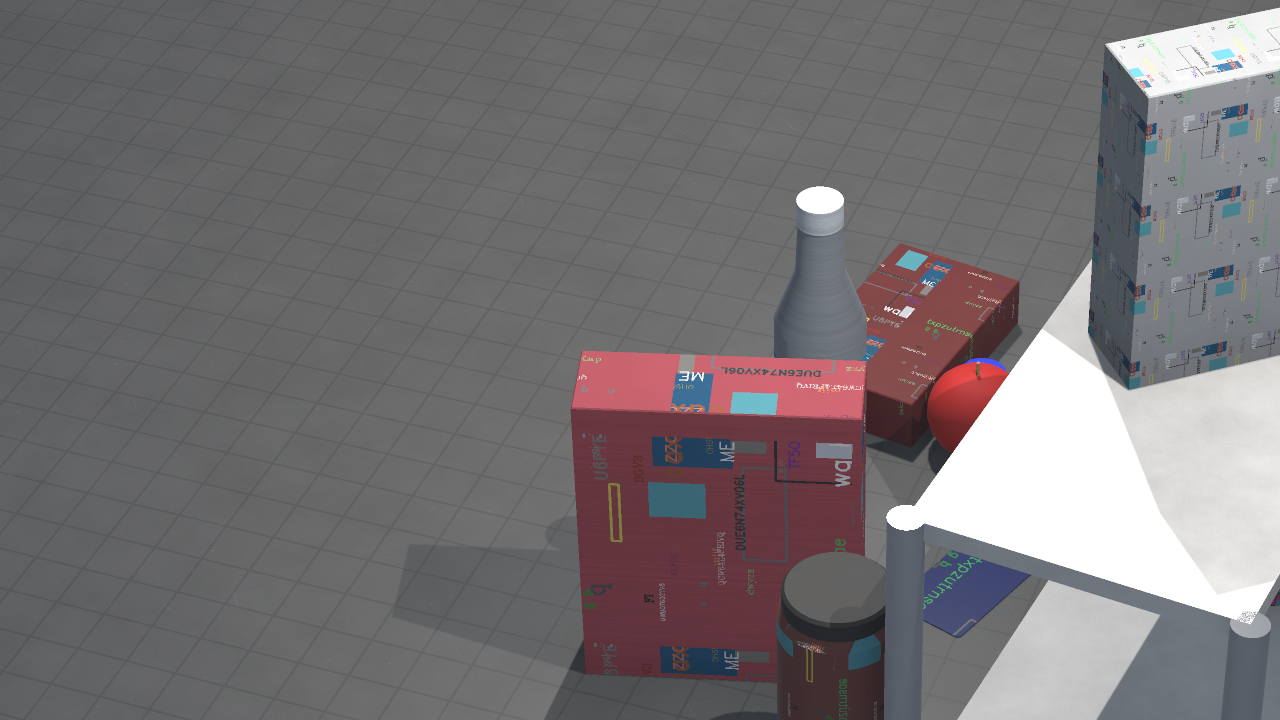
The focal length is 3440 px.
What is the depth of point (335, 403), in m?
2.388
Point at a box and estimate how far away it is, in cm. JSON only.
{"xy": [926, 332], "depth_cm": 236.7}
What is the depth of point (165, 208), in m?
2.583
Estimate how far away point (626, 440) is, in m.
2.042
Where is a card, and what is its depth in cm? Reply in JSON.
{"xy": [965, 591], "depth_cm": 221.0}
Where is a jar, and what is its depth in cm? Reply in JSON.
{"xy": [831, 639], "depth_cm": 196.9}
